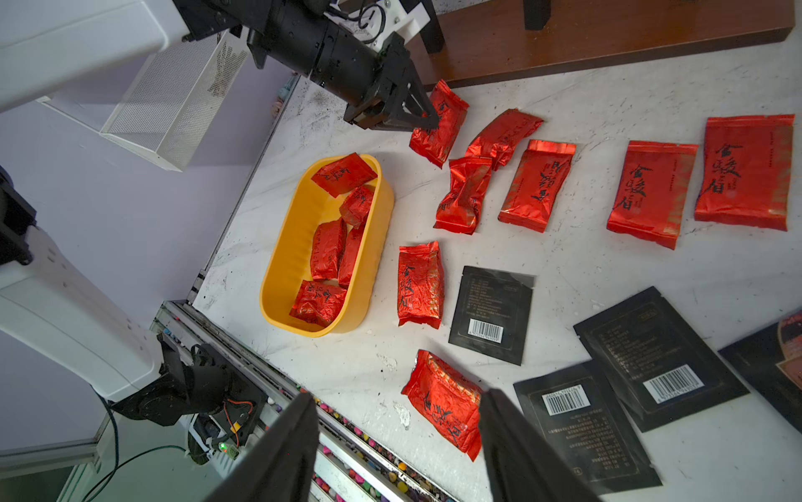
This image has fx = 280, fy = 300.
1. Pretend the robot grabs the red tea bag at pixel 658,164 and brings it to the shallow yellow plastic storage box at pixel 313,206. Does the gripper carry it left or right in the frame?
left
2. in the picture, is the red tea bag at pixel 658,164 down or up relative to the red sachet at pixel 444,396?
up
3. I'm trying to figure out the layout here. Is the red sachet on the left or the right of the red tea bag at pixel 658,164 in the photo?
left
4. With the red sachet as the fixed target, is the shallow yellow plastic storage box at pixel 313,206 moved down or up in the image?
down
